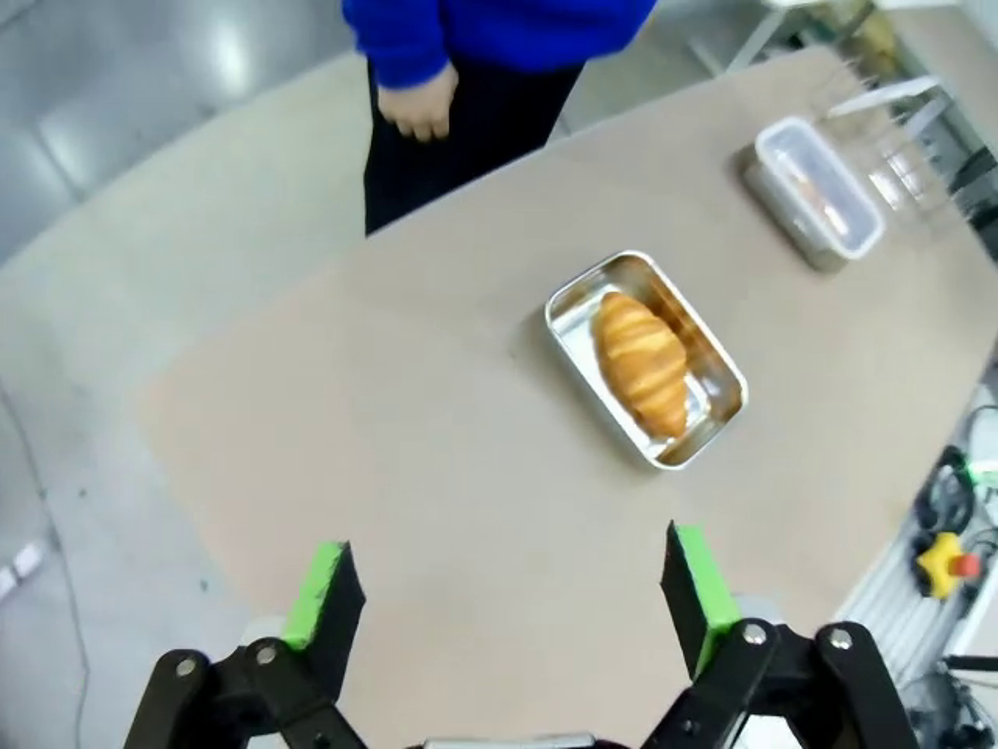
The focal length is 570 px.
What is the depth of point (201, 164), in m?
1.48
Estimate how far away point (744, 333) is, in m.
0.57
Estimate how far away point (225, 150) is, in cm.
150.1
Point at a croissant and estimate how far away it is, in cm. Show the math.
Pixel: (643, 358)
Edge pixels: (601, 309), (686, 416)
Apparent size = sqrt((686 - 601)^2 + (416 - 309)^2) = 137 px
Actual size: about 12.8 cm
Distance from the camera = focal length * actual size / apparent size = 570 * 12.8 / 137 = 53.3 cm
